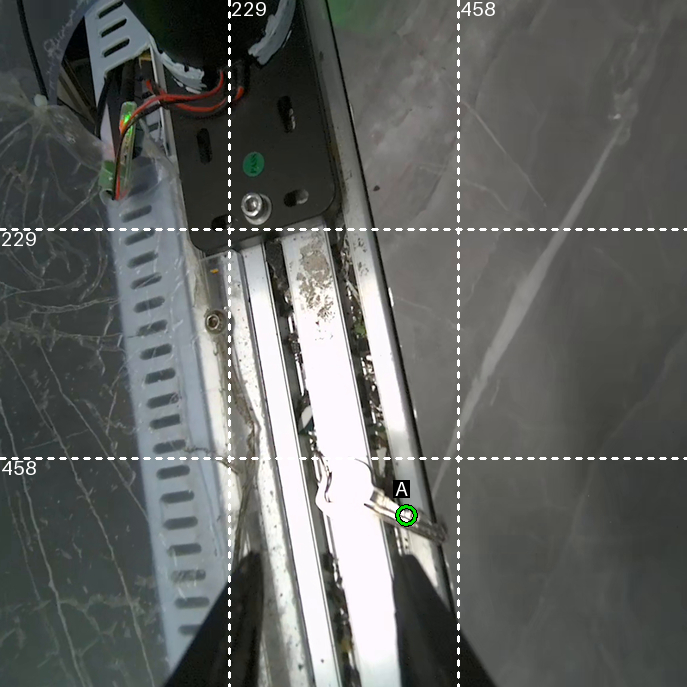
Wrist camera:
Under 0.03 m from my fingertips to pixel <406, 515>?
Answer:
No.
